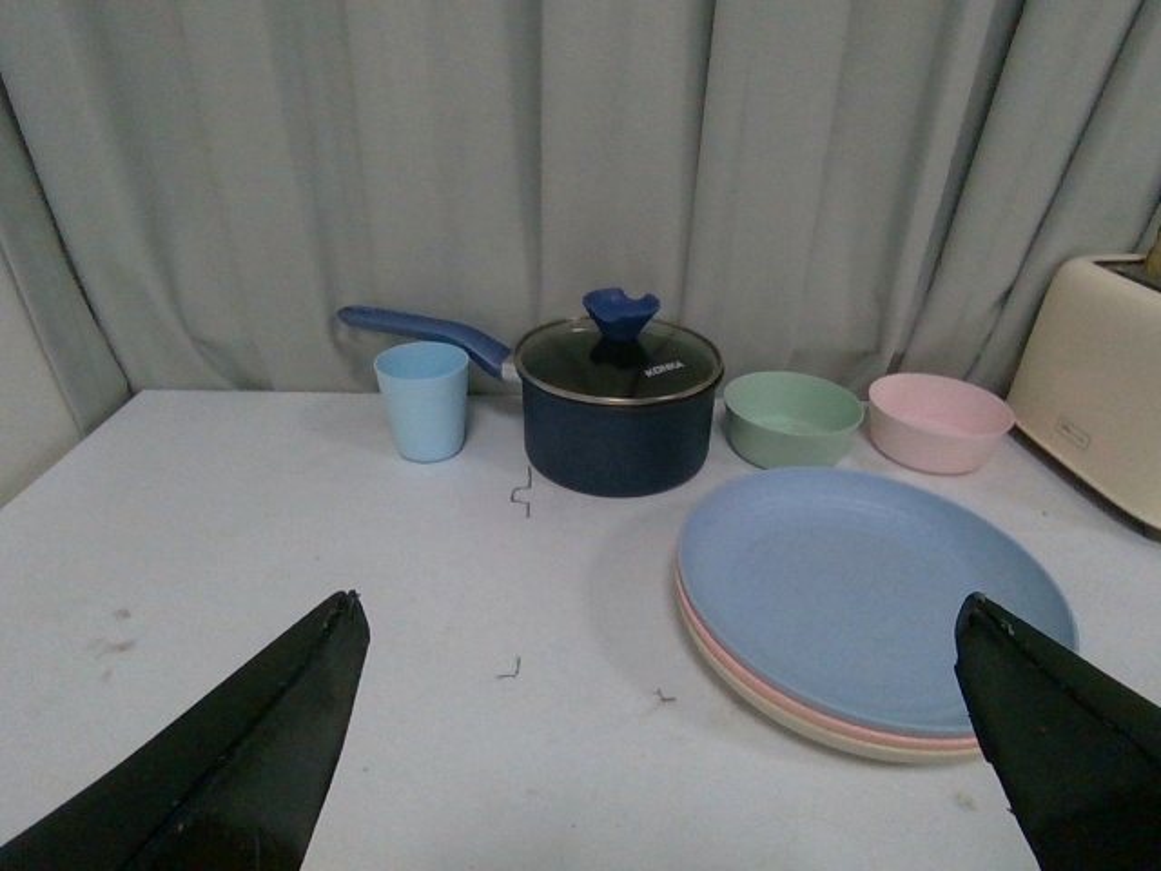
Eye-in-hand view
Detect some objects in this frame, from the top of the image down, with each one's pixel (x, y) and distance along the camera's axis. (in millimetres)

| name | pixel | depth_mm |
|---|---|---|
| gray curtain | [849, 193] | 604 |
| glass pot lid | [574, 360] | 568 |
| gray curtain | [86, 372] | 637 |
| light blue cup | [423, 385] | 563 |
| cream toaster | [1085, 391] | 588 |
| dark blue saucepan | [617, 400] | 519 |
| green bowl | [775, 420] | 675 |
| pink bowl | [920, 421] | 676 |
| blue plate | [844, 592] | 466 |

